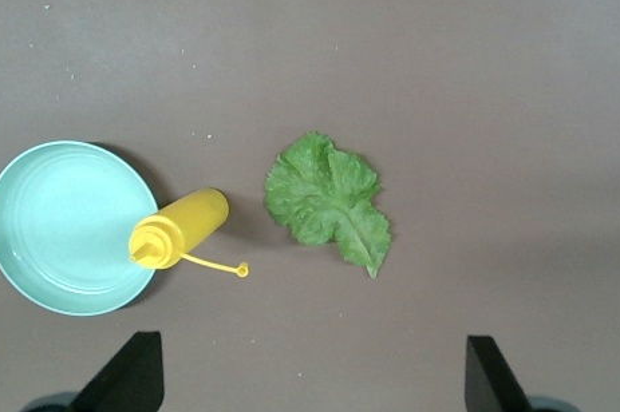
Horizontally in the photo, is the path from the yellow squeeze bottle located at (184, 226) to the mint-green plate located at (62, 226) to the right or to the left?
left

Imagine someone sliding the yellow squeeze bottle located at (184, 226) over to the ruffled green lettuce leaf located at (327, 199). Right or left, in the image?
right

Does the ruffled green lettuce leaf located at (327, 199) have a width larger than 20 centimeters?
No

